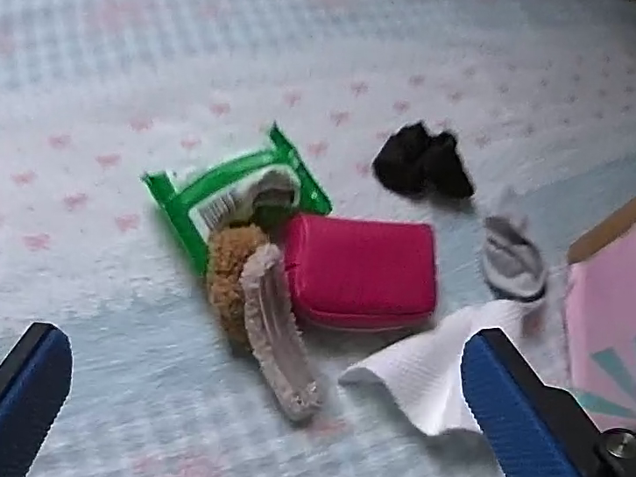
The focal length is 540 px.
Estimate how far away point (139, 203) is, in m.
0.368
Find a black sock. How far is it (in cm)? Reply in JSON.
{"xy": [424, 160], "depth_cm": 41.4}
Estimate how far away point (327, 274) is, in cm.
33.6
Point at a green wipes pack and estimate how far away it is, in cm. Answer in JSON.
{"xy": [234, 195], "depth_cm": 34.1}
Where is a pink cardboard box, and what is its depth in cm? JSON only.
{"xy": [615, 325], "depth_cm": 34.1}
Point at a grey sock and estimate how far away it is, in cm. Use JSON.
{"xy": [514, 257], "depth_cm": 39.2}
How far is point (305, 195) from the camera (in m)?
0.366
